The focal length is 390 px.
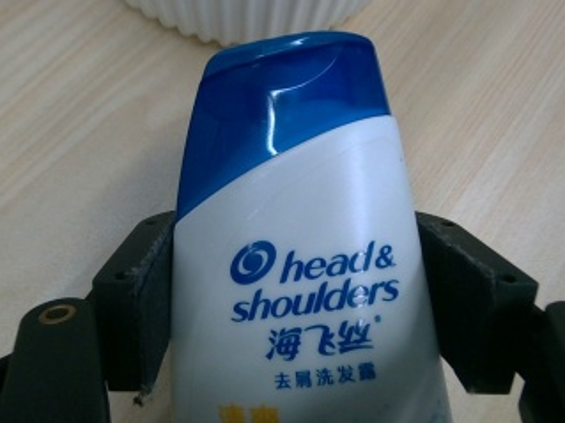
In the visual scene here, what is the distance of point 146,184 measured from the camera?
0.127 metres

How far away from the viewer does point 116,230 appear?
0.122 metres

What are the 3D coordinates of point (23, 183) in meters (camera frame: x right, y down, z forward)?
(-0.086, -0.009, 0.122)

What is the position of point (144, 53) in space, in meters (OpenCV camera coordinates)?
(-0.051, -0.058, 0.139)

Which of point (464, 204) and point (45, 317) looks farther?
point (464, 204)

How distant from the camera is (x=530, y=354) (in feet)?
0.230

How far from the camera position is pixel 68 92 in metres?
0.132

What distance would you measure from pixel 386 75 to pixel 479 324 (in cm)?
10.5

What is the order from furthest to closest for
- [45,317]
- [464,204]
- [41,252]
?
[464,204] → [41,252] → [45,317]

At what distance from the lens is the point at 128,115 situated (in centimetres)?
13.3

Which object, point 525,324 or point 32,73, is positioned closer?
point 525,324

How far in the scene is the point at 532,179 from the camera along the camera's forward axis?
14.5 centimetres

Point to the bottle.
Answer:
[301, 266]

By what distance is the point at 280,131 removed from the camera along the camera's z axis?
0.073m

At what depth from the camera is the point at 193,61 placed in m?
0.141

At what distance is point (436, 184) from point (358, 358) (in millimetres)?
89

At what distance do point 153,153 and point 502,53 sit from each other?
142 millimetres

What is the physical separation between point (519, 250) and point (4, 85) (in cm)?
19.0
